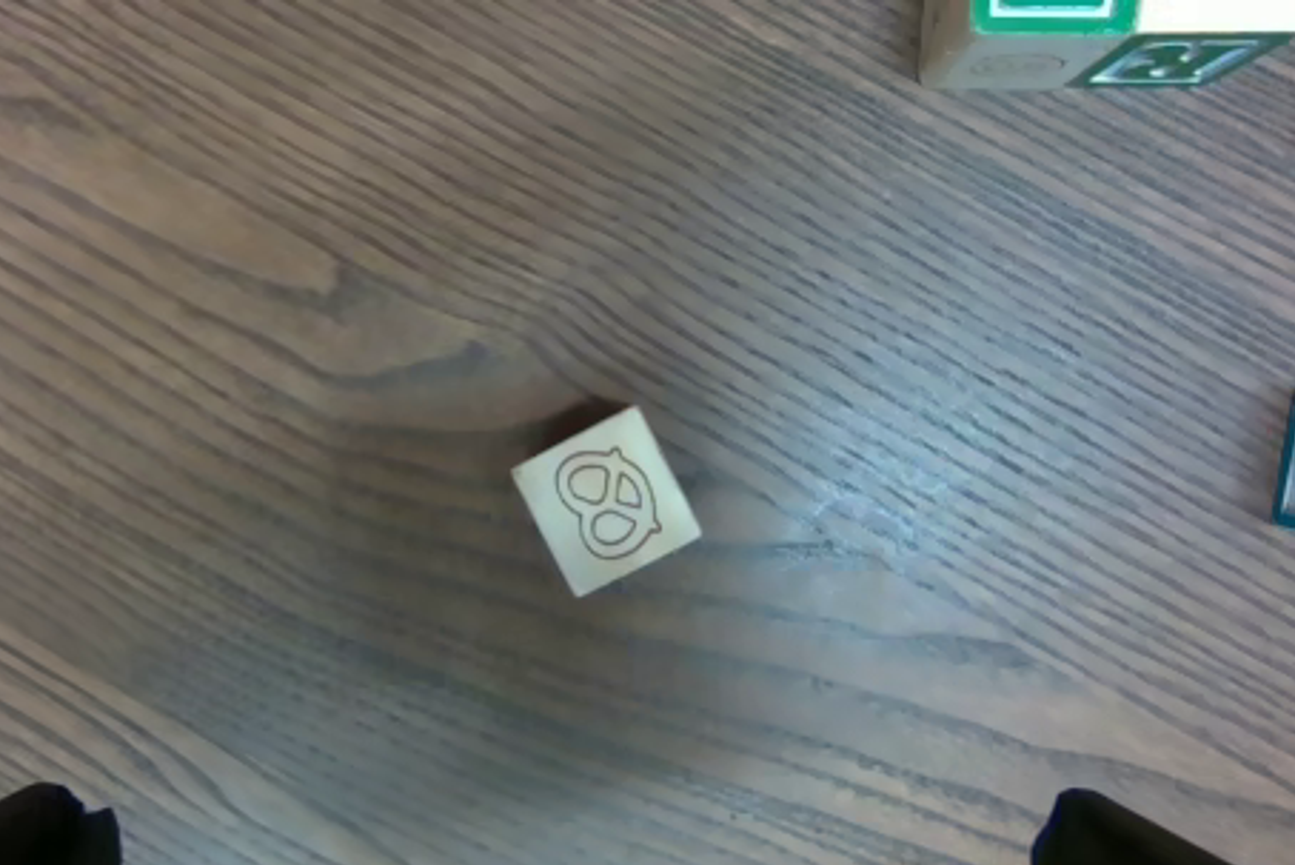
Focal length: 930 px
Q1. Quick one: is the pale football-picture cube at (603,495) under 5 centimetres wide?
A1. Yes

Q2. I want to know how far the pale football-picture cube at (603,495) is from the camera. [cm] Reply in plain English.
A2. The estimated depth of the pale football-picture cube at (603,495) from the camera is 19.0 centimetres.

